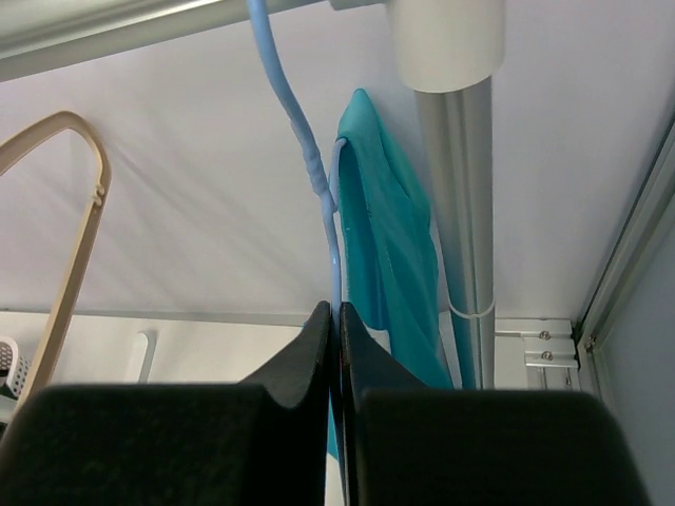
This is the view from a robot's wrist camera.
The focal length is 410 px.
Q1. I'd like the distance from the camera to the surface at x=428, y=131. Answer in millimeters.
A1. 112

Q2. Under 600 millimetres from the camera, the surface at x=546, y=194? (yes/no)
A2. yes

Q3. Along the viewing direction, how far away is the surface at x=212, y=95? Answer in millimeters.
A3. 351

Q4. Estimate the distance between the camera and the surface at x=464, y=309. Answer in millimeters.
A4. 187

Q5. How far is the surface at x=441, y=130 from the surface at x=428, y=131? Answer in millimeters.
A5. 4

